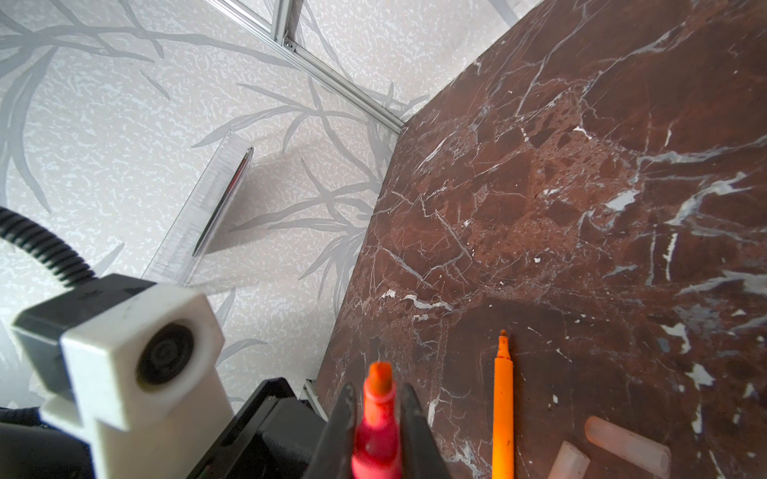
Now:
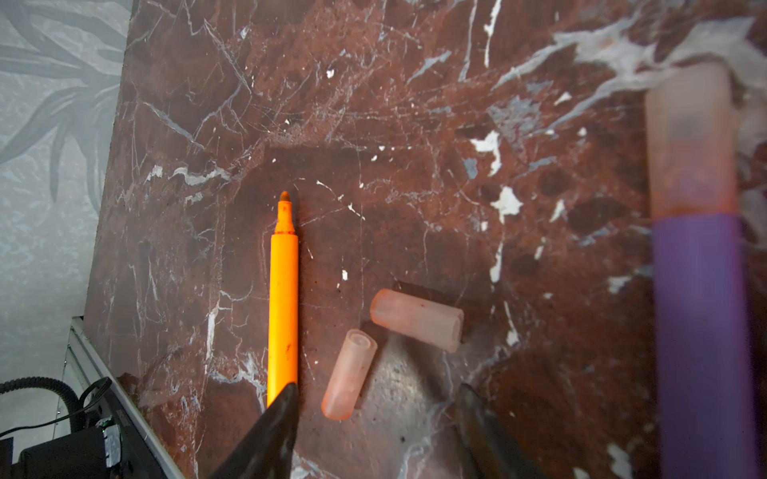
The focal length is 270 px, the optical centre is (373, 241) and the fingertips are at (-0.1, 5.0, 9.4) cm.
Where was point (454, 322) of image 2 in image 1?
[662, 455]
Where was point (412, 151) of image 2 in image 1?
[610, 323]
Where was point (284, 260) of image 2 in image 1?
[505, 377]
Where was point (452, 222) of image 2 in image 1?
[651, 379]
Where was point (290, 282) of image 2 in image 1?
[509, 394]
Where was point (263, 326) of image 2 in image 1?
[480, 422]
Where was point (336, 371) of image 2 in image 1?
[554, 472]
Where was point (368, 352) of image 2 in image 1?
[583, 463]
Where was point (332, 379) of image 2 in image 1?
[551, 477]
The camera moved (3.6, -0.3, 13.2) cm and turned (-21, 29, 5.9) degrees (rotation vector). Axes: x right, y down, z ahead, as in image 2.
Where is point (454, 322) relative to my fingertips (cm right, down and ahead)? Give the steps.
In image 1: (662, 455)
Lens distortion: small, but non-square pixels can throw off triangulation
Estimated depth ~ 9.9 cm
Right of the camera ~ 3.0 cm
Down from the camera ~ 2.8 cm
Offset = (right, down, depth) - fingertips = (3.0, 2.8, 9.9) - (-0.1, 5.0, 9.4) = (3.1, -2.2, 0.5) cm
Is that point where the fingertips would close? no
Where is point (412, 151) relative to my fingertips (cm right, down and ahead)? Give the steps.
In image 1: (610, 323)
Lens distortion: small, but non-square pixels can throw off triangulation
Estimated depth ~ 12.7 cm
Right of the camera ~ 1.9 cm
Down from the camera ~ -4.0 cm
Offset = (right, down, depth) - fingertips = (1.9, -4.0, 12.7) - (-0.1, 5.0, 9.4) = (2.0, -9.0, 3.3) cm
Is that point where the fingertips would close? no
